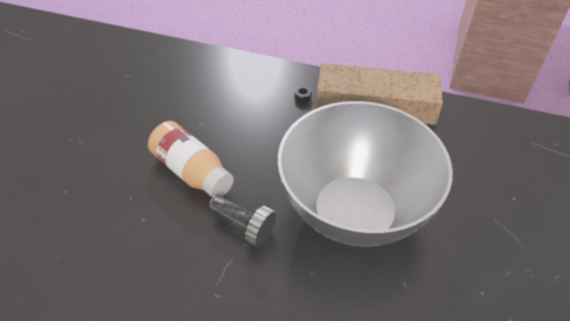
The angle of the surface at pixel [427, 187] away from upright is 28 deg.
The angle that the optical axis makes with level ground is 49 deg.
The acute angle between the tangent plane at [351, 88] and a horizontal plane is 1 deg.
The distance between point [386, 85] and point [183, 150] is 9.8 inches.
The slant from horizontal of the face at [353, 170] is 49 deg.
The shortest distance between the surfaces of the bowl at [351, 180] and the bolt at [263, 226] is 0.8 inches.
